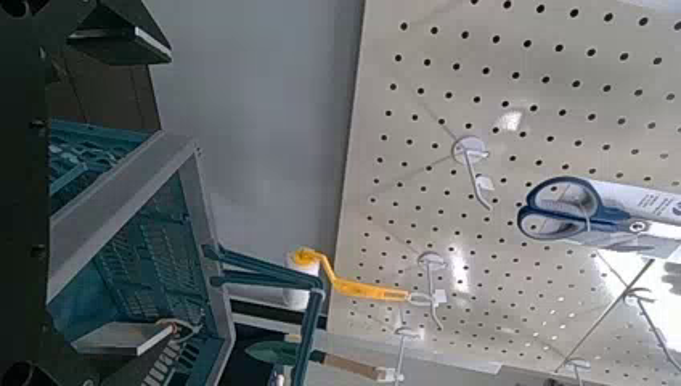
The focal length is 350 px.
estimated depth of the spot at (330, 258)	55.4 cm
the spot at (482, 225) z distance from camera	44.3 cm
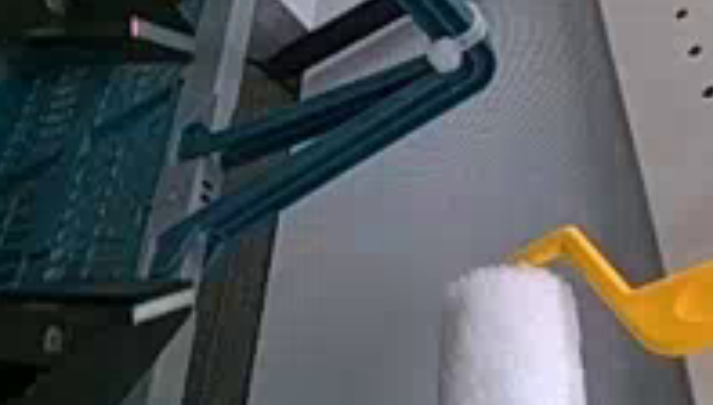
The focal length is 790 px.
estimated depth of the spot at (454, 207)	43.6 cm
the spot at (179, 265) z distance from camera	25.3 cm
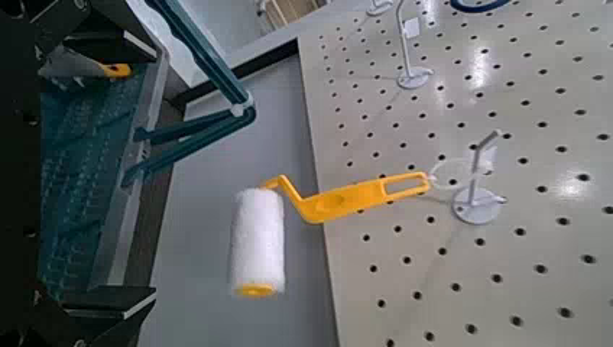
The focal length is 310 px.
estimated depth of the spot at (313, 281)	31.5 cm
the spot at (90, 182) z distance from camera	27.3 cm
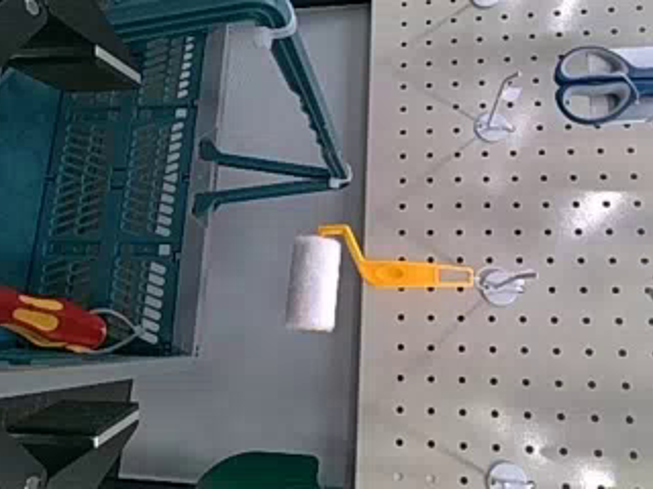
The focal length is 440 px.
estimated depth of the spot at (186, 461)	46.9 cm
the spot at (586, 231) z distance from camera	41.9 cm
